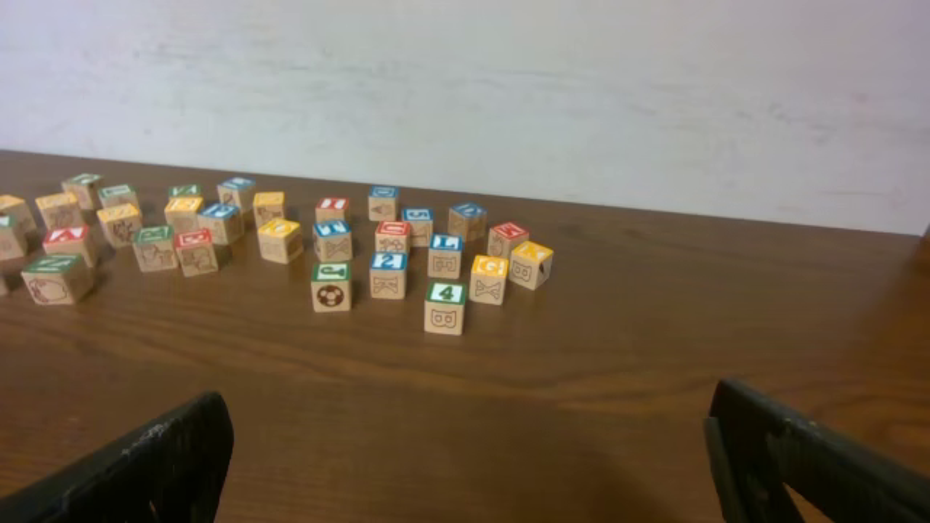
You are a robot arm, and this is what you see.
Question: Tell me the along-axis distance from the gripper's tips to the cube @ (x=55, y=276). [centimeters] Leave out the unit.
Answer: 24.9

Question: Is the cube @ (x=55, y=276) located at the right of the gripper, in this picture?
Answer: no

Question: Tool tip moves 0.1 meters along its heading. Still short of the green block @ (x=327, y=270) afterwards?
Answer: yes

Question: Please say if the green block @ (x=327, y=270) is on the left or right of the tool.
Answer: left

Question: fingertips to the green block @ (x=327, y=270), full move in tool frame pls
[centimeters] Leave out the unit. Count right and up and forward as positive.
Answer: [-11.2, -9.9, 27.8]

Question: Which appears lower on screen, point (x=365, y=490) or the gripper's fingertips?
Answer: point (x=365, y=490)

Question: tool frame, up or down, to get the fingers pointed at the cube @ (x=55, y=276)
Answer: down

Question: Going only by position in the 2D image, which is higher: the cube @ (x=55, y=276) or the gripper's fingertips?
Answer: the cube @ (x=55, y=276)

